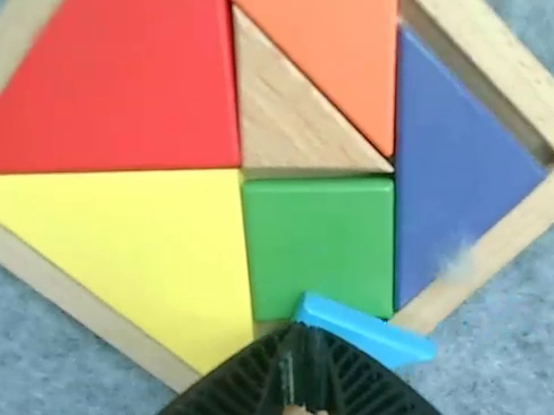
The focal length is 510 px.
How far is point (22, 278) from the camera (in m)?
0.122
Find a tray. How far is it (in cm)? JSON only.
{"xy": [509, 66], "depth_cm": 10.0}
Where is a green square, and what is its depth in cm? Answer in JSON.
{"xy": [318, 244], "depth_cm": 11.7}
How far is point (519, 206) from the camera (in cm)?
11.2
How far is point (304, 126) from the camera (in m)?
0.108
